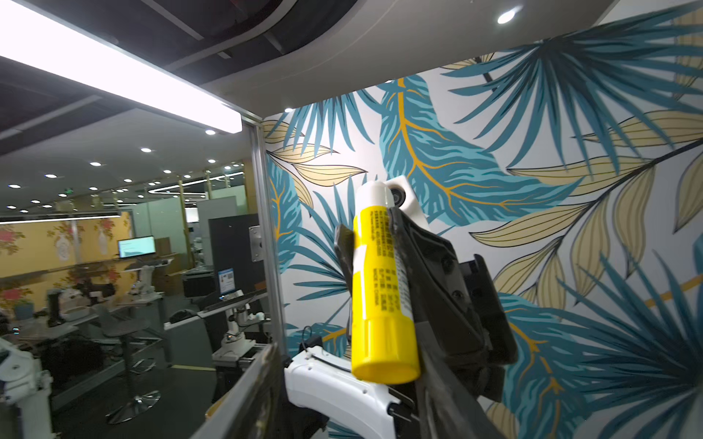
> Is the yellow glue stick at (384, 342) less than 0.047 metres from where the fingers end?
yep
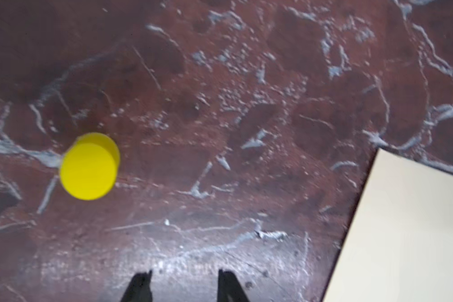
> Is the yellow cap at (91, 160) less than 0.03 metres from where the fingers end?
nope
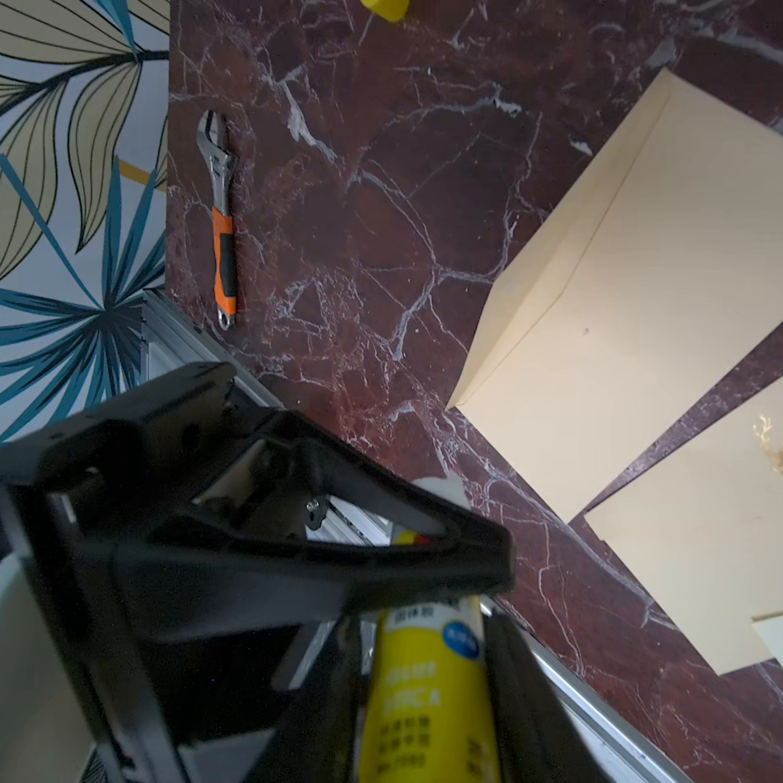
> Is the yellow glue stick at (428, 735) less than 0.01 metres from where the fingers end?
nope
